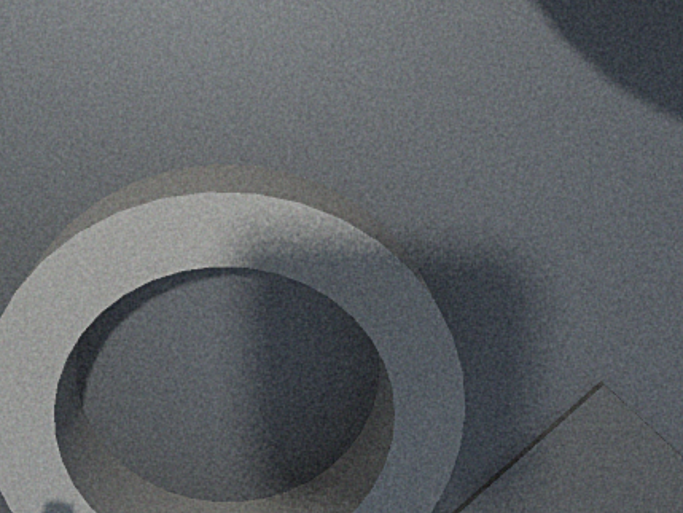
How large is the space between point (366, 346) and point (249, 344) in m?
0.03

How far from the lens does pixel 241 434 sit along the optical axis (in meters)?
0.21

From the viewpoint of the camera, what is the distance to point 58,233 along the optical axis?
0.19 meters

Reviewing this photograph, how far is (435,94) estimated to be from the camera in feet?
0.62

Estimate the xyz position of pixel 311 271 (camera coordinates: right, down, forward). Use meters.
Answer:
(-0.006, 0.003, 0.176)

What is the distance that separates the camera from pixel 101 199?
0.19 meters

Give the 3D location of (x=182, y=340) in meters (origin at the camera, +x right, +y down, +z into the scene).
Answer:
(-0.039, 0.021, 0.204)

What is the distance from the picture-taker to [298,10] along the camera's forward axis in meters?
0.18

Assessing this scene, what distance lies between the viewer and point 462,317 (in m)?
0.21

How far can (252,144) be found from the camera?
19.0 cm

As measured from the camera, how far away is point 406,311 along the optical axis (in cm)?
18.1

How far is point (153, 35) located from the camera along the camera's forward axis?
0.590ft

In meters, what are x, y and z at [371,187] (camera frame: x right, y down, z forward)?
(0.007, -0.016, 0.196)
